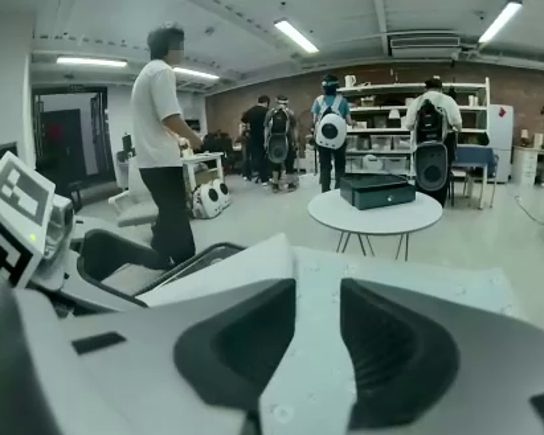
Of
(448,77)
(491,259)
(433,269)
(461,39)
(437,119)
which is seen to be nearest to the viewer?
(433,269)

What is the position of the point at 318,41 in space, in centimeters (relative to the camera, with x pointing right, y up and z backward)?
(74.6, 338.7, -287.9)

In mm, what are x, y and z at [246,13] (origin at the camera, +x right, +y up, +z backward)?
(-555, 2935, -2081)

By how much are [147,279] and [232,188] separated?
2668mm

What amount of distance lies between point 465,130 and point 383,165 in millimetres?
1742

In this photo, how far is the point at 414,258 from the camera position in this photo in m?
1.302

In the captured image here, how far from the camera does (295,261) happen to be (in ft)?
1.450

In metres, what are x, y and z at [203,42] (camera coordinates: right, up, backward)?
(-1.494, 3.178, -2.930)

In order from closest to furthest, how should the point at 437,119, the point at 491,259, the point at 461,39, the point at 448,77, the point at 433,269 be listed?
the point at 433,269, the point at 491,259, the point at 437,119, the point at 461,39, the point at 448,77

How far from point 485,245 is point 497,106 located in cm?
301.9

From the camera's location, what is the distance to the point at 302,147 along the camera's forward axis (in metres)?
4.750

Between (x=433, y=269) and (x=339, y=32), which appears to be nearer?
(x=433, y=269)

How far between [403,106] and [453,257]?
3.030 meters

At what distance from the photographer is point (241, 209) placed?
2.797 m

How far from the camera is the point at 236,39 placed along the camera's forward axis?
9.406 feet

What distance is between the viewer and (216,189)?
2.668 m

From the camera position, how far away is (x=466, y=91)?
209.3 cm

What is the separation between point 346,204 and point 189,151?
2.635 m

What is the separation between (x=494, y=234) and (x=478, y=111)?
9.542 ft

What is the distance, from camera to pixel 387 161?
3.213 m

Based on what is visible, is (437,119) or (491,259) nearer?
(491,259)

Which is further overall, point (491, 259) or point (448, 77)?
point (448, 77)

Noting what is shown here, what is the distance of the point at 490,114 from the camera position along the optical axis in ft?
6.076
